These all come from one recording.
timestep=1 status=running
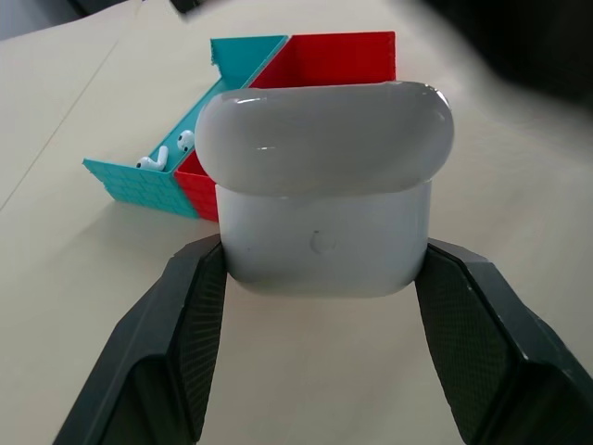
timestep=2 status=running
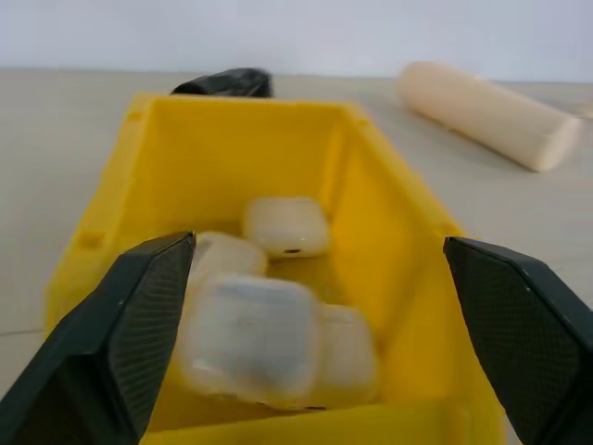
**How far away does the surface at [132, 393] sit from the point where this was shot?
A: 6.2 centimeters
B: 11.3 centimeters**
A

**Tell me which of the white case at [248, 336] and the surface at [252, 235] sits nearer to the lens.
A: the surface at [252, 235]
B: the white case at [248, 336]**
B

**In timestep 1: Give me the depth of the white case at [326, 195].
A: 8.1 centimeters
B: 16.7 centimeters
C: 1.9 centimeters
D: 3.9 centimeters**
A

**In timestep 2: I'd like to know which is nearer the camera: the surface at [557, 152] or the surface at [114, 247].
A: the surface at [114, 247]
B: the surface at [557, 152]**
A

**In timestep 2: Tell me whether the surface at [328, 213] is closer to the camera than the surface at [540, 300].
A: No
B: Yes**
A

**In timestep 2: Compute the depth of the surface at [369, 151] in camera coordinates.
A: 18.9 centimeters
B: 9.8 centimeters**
A

